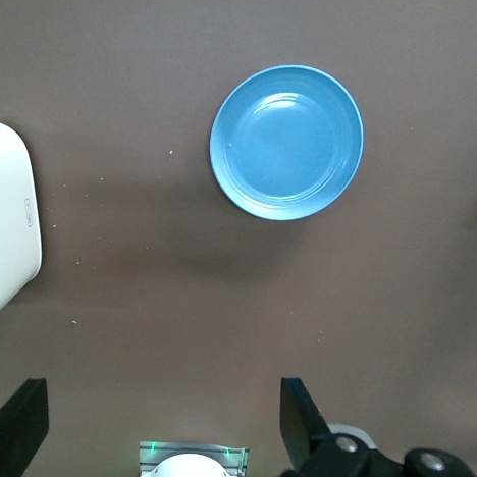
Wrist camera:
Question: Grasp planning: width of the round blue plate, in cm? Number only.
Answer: 19.6

